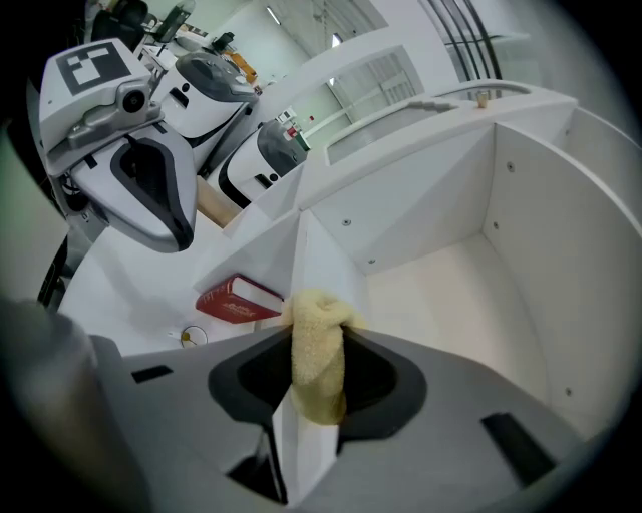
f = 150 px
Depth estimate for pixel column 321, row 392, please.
7.5 centimetres

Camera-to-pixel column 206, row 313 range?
42.6 centimetres

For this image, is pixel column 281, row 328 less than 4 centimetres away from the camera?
No

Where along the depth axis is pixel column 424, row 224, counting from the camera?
23.7 centimetres

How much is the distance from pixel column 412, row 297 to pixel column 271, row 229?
30.8 centimetres

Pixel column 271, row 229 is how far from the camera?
24.7 centimetres

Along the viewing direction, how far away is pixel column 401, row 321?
27.0 centimetres

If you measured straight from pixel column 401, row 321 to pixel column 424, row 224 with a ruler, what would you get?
19.3 centimetres

